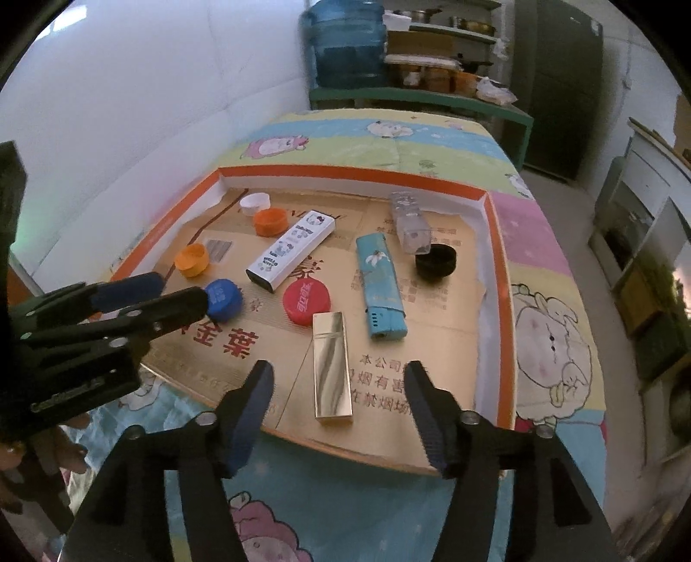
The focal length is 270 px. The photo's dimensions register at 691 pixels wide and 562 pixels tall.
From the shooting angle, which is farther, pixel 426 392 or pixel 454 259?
pixel 454 259

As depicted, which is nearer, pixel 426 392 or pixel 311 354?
pixel 426 392

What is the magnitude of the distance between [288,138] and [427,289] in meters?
0.39

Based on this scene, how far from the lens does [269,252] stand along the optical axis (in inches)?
7.43

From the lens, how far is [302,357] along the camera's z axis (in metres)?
0.15

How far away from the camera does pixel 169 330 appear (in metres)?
0.11

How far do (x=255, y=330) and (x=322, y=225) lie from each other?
95 mm

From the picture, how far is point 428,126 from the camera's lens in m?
0.43

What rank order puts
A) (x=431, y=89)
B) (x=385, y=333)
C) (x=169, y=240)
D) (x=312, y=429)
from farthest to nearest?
(x=431, y=89) → (x=169, y=240) → (x=385, y=333) → (x=312, y=429)

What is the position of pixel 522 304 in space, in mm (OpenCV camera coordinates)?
(138, 8, 168)

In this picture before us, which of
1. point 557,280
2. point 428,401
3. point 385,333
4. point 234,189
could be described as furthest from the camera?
point 234,189

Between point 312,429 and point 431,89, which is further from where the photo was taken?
point 431,89

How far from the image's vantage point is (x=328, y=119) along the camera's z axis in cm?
47.2

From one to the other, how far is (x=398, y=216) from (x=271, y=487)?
0.20 m

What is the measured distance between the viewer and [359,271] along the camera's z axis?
0.19m

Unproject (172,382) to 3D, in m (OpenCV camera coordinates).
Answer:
(-0.106, 0.055, 0.137)

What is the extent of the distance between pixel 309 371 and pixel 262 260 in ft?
0.28

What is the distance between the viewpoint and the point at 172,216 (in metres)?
0.23

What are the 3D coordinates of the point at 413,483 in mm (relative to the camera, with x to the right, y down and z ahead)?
(37, 95, 106)

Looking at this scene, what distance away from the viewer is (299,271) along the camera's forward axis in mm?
192

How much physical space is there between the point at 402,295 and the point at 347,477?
11.9 centimetres

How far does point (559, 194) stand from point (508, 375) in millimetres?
1932

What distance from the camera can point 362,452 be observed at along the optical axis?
119 millimetres
